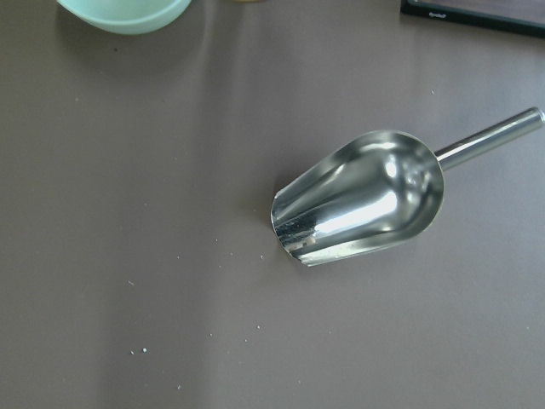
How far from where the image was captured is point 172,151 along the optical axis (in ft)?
1.189

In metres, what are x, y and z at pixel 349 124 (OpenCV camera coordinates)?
(0.072, -0.074, 0.373)

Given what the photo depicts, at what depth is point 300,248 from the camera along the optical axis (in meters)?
0.354

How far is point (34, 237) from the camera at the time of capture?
351 millimetres

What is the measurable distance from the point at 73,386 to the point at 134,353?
0.060 meters

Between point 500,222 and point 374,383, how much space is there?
0.193 metres

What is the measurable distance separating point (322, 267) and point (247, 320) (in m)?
0.084

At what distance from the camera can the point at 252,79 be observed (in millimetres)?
370

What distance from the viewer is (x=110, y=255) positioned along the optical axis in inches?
13.93

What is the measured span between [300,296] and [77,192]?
223mm

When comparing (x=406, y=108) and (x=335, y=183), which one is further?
(x=406, y=108)

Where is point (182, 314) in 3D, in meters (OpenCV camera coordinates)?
(-0.082, 0.100, 0.355)

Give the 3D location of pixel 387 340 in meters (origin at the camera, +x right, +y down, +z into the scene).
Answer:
(0.105, 0.127, 0.364)

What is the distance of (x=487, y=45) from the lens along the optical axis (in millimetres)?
384

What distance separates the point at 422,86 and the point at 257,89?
15.9cm

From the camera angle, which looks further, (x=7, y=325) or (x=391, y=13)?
(x=391, y=13)

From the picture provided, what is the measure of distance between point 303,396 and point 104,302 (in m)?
0.198

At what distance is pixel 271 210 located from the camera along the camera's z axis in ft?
1.191

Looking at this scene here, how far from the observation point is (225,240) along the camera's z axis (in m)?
0.360

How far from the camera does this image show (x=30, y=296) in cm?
34.8
